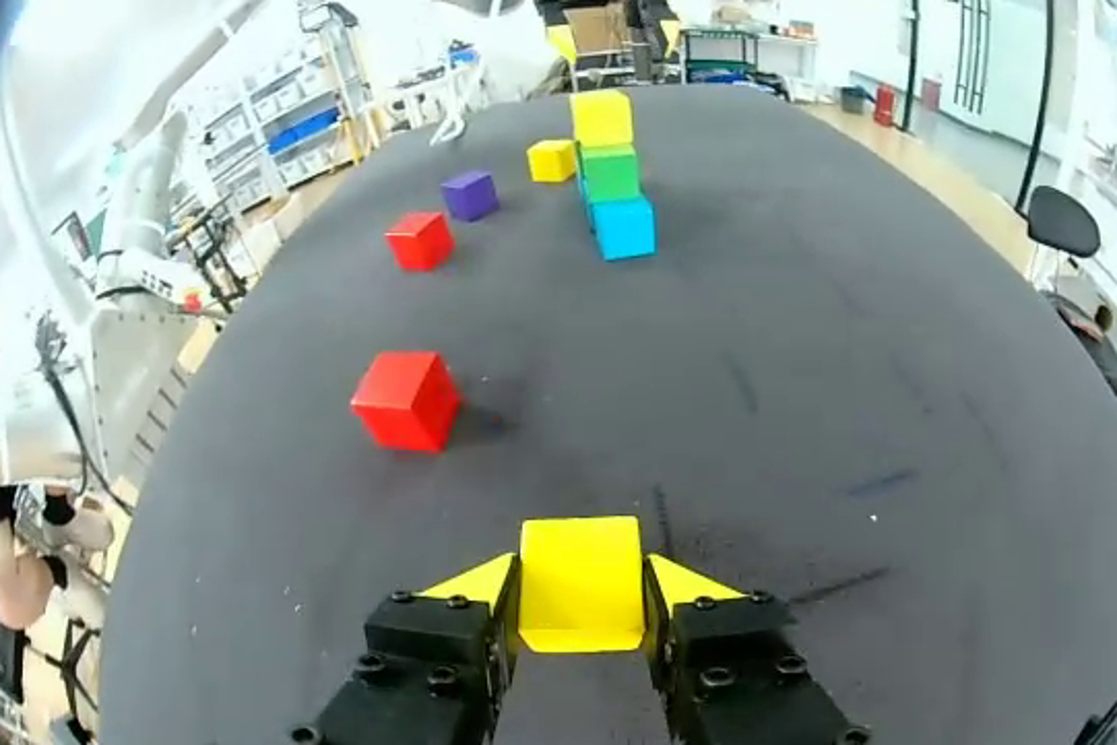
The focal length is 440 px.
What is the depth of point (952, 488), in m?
0.13
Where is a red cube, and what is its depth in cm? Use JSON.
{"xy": [407, 401], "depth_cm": 15.1}
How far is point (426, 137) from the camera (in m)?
0.55
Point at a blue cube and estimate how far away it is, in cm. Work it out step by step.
Location: (622, 221)
Opposite edges: (595, 232), (653, 225)
Apparent span = sqrt((653 - 595)^2 + (232 - 225)^2) = 58 px
Physical span: about 3.3 cm
Depth = focal length * physical span / apparent span = 440 * 3.3 / 58 = 25.0 cm
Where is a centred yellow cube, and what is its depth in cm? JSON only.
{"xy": [599, 112], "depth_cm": 21.4}
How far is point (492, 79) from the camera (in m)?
3.15
